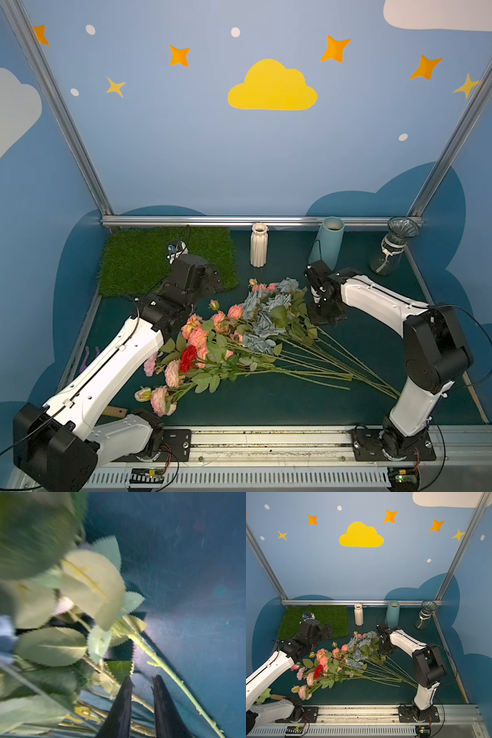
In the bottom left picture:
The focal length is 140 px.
From where the picture was taken, the leafy stems seen at x=141, y=702 is about 15.7 centimetres away.
In the wrist camera image, pointing straight at the leafy stems seen at x=141, y=702 requires the gripper to move down.
